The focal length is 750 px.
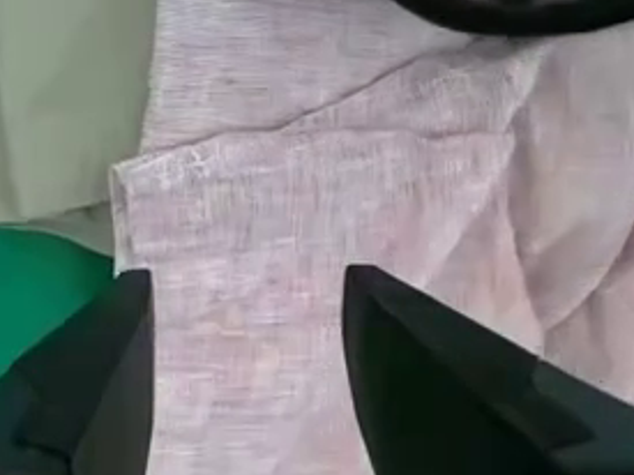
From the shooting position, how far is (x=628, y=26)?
0.31 meters

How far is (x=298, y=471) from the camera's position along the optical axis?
27.7 cm

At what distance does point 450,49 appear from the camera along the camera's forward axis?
0.28m

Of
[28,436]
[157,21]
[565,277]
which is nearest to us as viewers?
[28,436]

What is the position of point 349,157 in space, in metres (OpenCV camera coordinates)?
(0.010, -0.028, 0.264)

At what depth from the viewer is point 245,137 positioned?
245 millimetres

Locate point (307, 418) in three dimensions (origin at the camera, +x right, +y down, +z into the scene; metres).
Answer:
(-0.004, 0.064, 0.273)

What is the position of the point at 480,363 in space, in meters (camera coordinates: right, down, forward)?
(0.016, 0.013, 0.083)

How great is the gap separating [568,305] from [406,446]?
252mm

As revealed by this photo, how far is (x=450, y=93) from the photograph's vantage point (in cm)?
27.5

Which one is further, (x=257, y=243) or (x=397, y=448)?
(x=257, y=243)

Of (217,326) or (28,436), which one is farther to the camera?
(217,326)

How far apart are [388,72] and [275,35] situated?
0.149ft

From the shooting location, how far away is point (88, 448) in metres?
0.07

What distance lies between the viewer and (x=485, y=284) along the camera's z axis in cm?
29.8

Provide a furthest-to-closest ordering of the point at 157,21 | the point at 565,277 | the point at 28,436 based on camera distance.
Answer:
1. the point at 565,277
2. the point at 157,21
3. the point at 28,436

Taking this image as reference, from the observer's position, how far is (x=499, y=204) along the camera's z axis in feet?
0.97

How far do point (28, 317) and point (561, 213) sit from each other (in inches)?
8.27

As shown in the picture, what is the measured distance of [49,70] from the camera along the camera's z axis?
0.23 meters

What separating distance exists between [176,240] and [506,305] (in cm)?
13.4

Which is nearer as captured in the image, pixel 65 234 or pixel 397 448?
pixel 397 448
